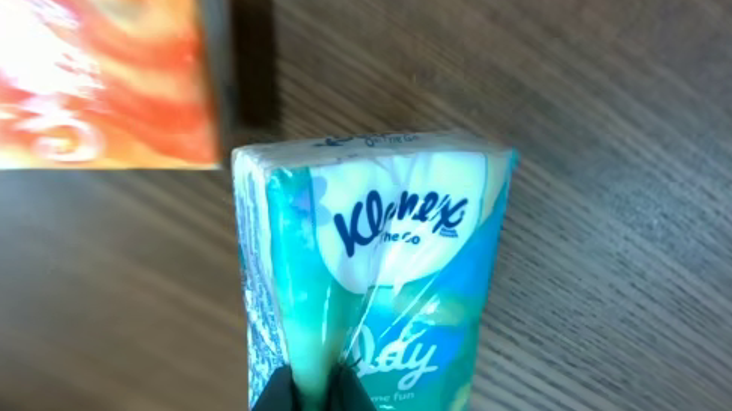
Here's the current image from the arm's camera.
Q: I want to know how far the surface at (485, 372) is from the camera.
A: 158 mm
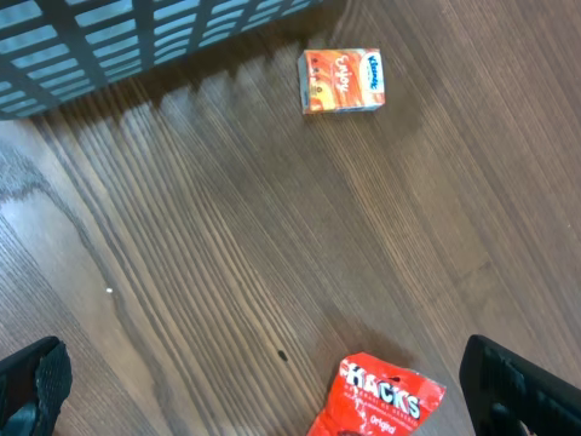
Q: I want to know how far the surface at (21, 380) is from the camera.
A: 75 mm
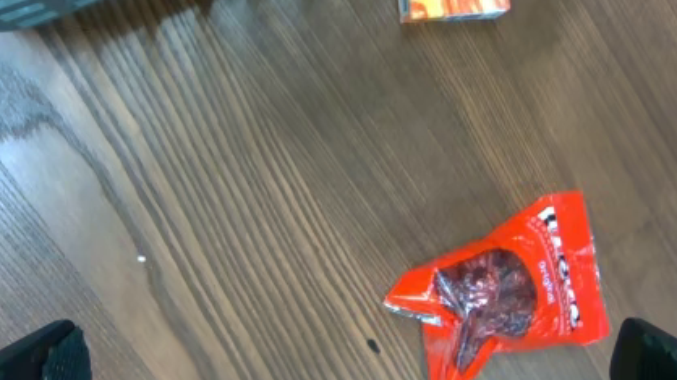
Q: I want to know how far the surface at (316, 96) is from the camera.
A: 353 mm
